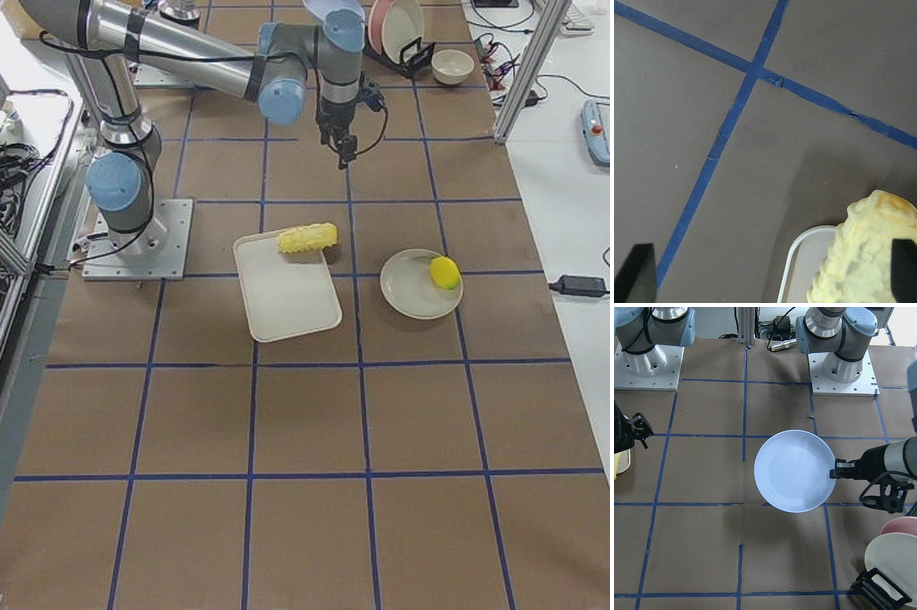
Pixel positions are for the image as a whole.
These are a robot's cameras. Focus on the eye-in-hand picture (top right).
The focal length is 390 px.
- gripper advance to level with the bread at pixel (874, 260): 12 cm
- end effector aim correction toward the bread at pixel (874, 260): Right: 9 cm, down: 7 cm
